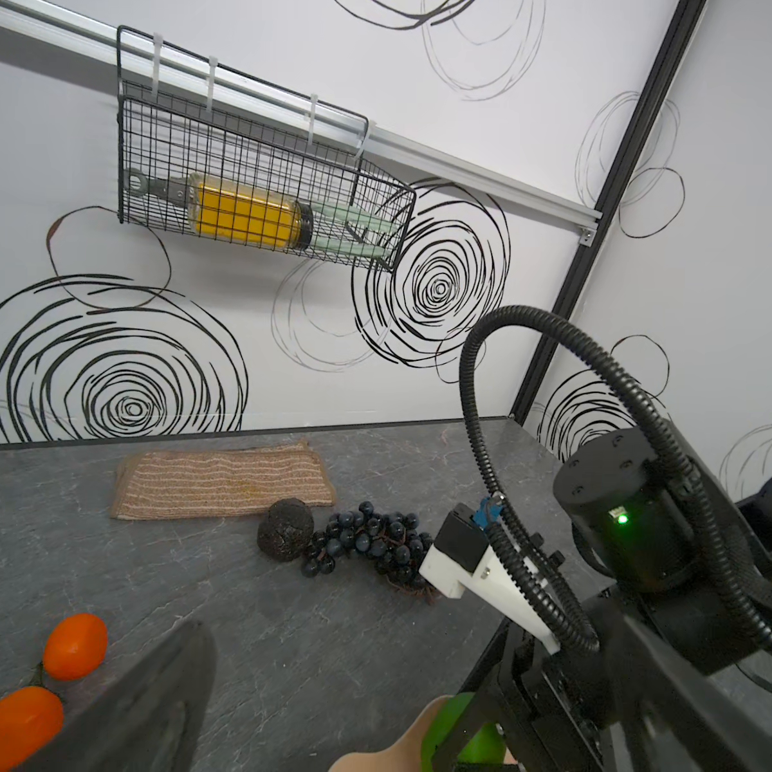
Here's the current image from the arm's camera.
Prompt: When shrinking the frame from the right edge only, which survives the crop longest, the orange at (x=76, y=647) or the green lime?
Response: the orange

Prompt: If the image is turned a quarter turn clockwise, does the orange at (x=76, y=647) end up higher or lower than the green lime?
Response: higher

